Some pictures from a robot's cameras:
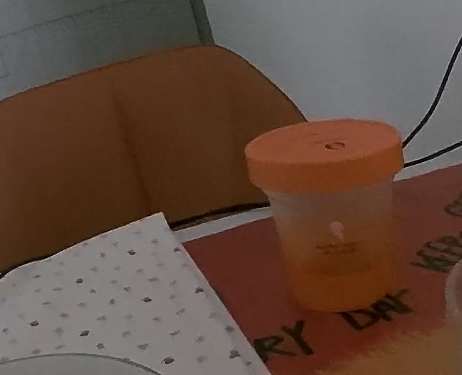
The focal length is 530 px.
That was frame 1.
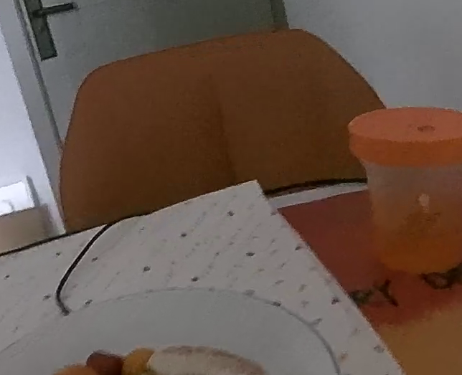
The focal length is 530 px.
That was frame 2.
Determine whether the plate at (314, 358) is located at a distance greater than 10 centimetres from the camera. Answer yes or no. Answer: yes
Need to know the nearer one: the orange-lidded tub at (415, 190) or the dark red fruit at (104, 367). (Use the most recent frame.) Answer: the dark red fruit
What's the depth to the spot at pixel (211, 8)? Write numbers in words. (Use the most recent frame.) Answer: one hundred sixty-four centimetres
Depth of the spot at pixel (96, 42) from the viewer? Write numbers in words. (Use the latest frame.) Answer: one hundred fifty-eight centimetres
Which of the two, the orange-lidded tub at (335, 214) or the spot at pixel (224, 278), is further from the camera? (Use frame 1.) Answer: the spot at pixel (224, 278)
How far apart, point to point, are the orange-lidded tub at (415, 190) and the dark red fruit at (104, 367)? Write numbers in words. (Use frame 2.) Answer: twenty-three centimetres
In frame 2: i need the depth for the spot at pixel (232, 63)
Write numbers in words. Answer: seventy-seven centimetres
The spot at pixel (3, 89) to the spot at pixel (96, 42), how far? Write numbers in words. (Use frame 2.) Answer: thirty-two centimetres
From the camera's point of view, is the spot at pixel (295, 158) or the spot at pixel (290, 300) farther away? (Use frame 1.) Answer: the spot at pixel (290, 300)
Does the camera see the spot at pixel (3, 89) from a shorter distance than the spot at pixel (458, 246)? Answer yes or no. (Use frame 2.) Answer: no
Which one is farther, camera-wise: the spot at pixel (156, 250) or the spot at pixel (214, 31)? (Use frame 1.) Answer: the spot at pixel (214, 31)
